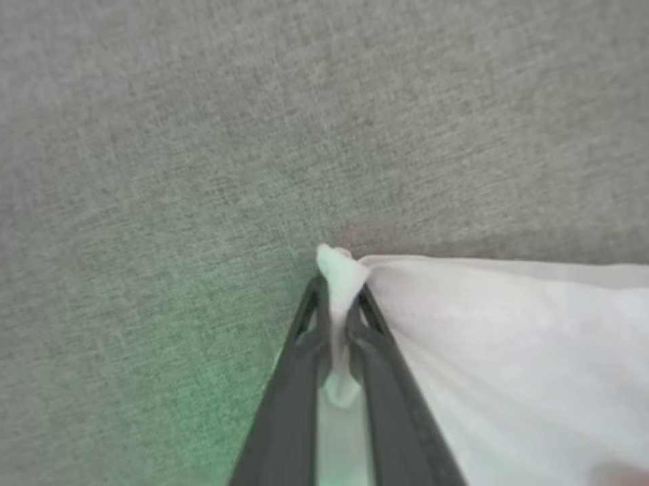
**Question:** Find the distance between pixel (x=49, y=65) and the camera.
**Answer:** 0.106 meters

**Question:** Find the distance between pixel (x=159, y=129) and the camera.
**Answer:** 0.109 meters

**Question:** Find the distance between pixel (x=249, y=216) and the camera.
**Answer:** 0.112 meters

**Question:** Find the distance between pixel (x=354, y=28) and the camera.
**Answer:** 0.101 meters

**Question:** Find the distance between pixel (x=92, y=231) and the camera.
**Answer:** 0.114 meters

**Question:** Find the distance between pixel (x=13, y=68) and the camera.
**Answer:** 0.106 meters

